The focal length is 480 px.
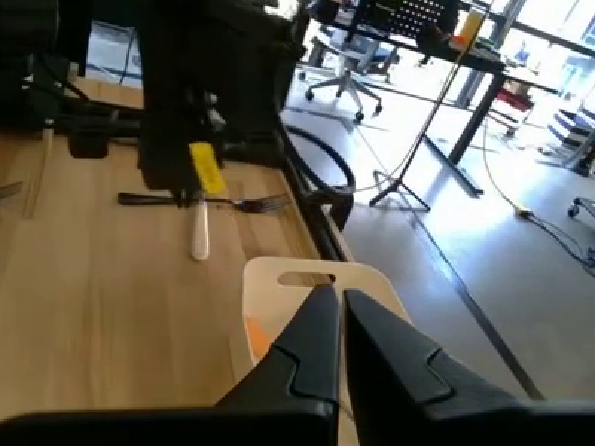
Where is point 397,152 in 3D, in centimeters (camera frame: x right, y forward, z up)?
(69.1, 330.3, 48.5)

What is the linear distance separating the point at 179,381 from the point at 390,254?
6.472ft

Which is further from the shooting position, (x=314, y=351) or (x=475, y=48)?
(x=475, y=48)

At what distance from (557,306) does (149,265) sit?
2425 mm

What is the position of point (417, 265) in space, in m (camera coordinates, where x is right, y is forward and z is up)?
(0.571, 2.287, -0.202)

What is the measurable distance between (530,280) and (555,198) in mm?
1402

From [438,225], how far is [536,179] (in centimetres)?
164.2

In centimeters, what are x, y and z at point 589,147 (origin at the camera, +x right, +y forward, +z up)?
(262.1, 425.1, 67.3)

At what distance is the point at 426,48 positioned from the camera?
2.406 m

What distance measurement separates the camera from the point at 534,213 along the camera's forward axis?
3239 mm

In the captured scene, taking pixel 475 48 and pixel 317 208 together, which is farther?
pixel 475 48

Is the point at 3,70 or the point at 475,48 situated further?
the point at 475,48

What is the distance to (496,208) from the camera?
3.111 metres

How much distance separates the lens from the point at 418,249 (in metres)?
2.405

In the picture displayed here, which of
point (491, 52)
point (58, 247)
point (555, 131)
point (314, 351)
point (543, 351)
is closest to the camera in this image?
point (314, 351)

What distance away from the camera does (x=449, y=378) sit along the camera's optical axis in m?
0.065

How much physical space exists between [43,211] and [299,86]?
10.388ft

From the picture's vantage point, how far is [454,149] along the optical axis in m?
3.396

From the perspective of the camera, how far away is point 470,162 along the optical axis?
3.612m

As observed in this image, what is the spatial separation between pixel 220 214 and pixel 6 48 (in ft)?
0.966

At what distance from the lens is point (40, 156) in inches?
21.84

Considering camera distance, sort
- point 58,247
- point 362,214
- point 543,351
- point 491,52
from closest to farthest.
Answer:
point 58,247, point 543,351, point 362,214, point 491,52

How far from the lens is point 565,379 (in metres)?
1.951
